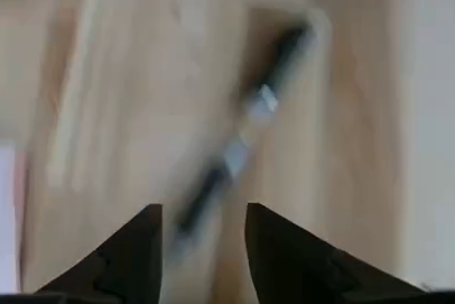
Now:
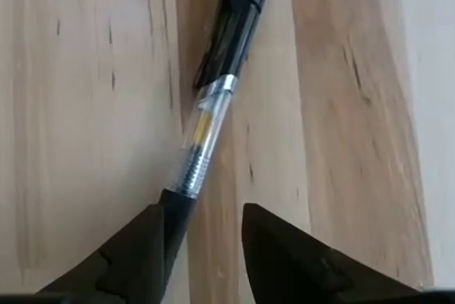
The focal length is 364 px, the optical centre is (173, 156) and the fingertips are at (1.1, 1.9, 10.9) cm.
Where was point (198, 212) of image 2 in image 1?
[234, 191]
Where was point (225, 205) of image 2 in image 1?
[255, 191]
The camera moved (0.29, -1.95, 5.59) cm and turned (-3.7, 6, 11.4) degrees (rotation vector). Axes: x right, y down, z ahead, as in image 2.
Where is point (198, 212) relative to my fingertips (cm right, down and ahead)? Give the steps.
In image 1: (234, 191)
Lens distortion: small
Corrected for the turn = (234, 191) rotated by (3.7, -6, -11.4) degrees = (199, 158)
Disparity in y = 158 - 212 = -54 px
Pixels from centre = 158 - 156 = 2 px
Depth = (focal length · move down - pixels from centre · move ahead) / disparity = (364 · (-1.95) - 2 · 5.59) / (-54) = (-709.8 - 11.18) / (-54) = -720.98 / (-54) = 13.4 cm
Right of the camera = (x - centre x) · depth / focal length = (198 - 173) · 13.4 / 364 = 0.9 cm
Down from the camera = (y - centre y) · depth / focal length = (212 - 156) · 13.4 / 364 = 2.1 cm
From the fingertips = (right, down, depth) - fingertips = (0.9, 2.1, 13.4) - (1.1, 1.9, 10.9) = (-0.2, 0.2, 2.5) cm
Would closing now pinch that exact spot? no
